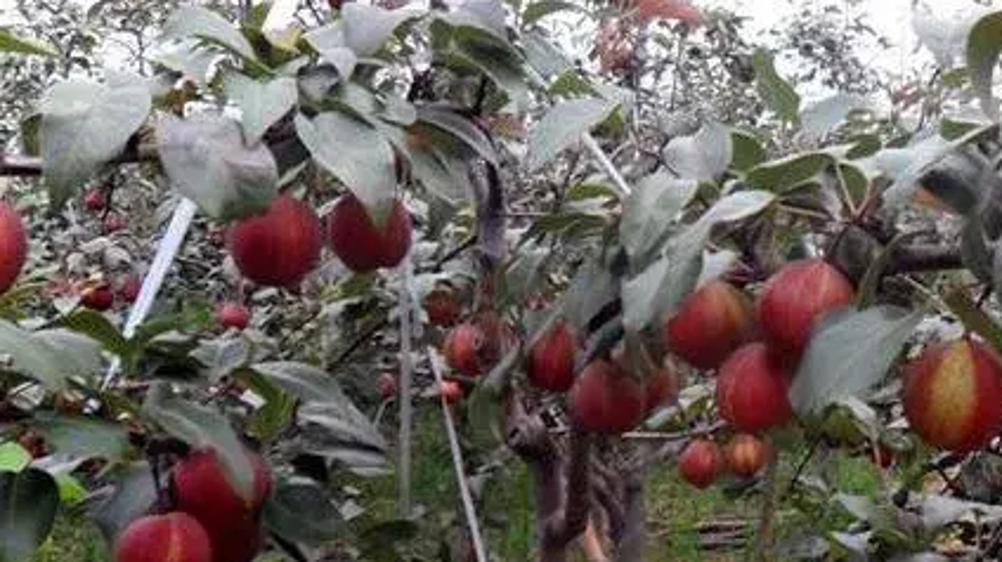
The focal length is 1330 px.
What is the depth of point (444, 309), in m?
1.578
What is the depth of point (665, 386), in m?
0.929
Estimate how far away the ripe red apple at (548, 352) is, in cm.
88.5
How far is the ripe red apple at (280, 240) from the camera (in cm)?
80.9
